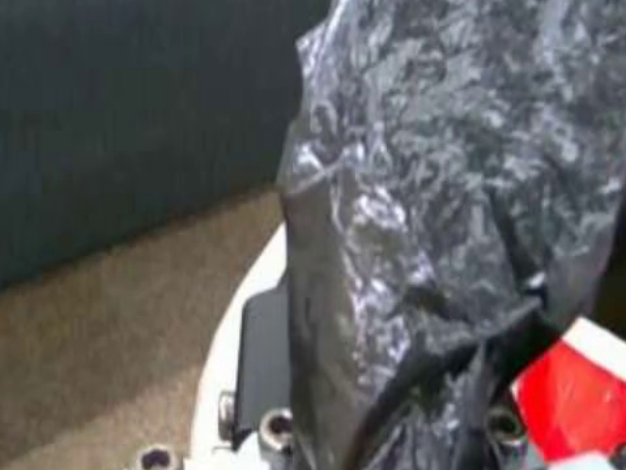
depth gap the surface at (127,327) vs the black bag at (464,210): 19.5 inches.
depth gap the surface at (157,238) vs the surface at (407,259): 22.2 inches.
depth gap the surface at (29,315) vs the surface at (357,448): 18.5 inches.
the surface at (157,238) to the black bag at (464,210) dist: 23.3 inches.
